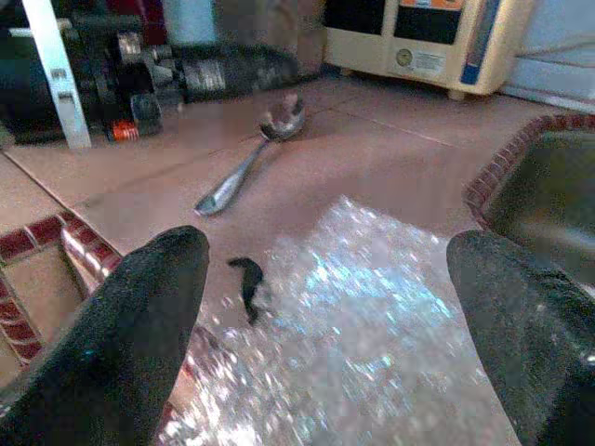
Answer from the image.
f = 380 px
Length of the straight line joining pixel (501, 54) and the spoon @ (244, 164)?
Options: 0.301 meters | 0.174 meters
0.301 meters
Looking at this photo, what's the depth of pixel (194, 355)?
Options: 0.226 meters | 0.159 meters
0.159 meters
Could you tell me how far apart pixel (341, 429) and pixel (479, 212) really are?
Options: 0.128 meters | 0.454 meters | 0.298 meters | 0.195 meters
0.195 meters
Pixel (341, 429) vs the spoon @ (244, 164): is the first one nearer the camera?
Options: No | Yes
Yes
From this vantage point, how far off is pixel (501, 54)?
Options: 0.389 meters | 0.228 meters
0.389 meters
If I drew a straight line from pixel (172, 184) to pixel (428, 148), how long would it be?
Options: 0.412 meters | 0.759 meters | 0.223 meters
0.223 meters
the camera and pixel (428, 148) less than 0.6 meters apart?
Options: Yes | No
Yes
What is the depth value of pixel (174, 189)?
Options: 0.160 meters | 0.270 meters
0.270 meters
